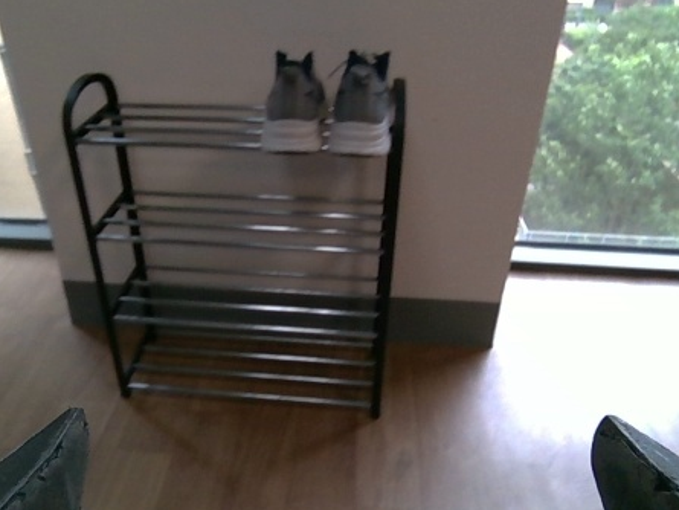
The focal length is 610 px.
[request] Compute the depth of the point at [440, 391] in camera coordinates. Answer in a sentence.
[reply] I'd estimate 42.7 inches.
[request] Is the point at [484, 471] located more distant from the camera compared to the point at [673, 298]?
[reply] No
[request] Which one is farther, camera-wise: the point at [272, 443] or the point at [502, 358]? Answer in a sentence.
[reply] That would be the point at [502, 358].
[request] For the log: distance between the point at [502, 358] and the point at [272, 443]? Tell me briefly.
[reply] Best guess: 19.3 inches.
